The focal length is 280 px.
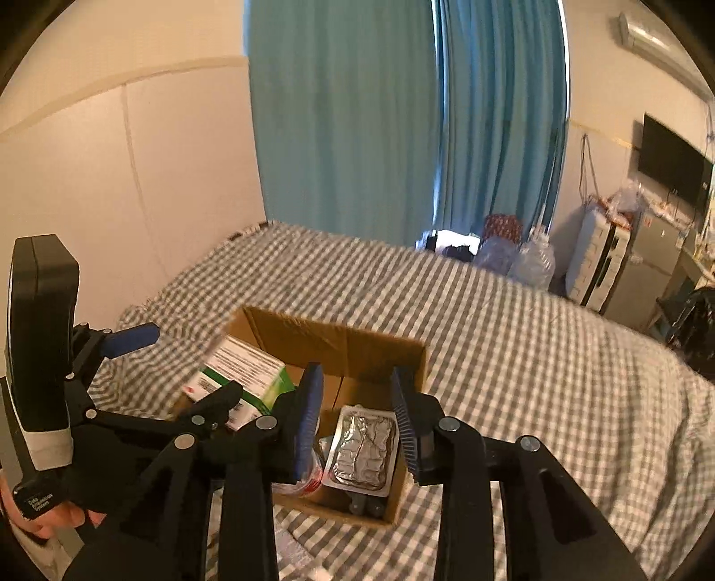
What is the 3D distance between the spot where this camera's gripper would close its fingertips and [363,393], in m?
0.215

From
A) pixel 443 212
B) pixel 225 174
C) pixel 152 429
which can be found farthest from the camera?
pixel 443 212

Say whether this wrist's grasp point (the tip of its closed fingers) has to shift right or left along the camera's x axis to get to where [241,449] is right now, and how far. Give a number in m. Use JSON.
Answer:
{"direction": "left", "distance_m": 0.035}

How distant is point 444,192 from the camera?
1.881m

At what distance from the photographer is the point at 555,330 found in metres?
0.367

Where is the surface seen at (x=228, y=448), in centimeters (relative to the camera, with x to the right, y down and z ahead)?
(-3.8, 4.2, 6.6)

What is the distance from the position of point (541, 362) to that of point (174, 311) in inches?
25.39

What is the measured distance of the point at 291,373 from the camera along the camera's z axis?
354 mm

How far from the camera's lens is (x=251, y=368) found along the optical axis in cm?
23.5

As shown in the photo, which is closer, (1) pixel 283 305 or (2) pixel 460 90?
(1) pixel 283 305

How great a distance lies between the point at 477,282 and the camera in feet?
1.551

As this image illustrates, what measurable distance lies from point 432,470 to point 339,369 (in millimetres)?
278

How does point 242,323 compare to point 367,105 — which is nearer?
point 242,323

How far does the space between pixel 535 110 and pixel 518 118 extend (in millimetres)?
151

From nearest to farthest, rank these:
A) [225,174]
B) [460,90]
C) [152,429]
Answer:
1. [152,429]
2. [225,174]
3. [460,90]

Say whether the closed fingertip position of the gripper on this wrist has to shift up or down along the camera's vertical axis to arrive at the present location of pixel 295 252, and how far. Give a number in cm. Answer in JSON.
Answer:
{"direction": "up", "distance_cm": 15.1}

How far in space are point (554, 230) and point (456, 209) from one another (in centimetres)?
78.4

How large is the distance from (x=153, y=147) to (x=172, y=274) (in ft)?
1.009

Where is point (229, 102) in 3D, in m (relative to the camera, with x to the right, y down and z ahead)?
(-0.321, -0.504, 0.493)

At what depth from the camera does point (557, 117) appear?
3.663 ft

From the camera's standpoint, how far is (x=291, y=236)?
2.145 ft

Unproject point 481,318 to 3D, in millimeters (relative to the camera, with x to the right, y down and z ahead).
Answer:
(197, 23, 408)

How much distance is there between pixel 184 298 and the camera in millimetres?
481

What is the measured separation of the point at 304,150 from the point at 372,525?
44.37 inches

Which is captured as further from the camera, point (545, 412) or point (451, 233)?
point (451, 233)

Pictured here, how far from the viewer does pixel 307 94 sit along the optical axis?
819 millimetres

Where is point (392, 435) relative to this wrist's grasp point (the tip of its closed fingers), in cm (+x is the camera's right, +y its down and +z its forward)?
(3.4, 9.8, 12.8)
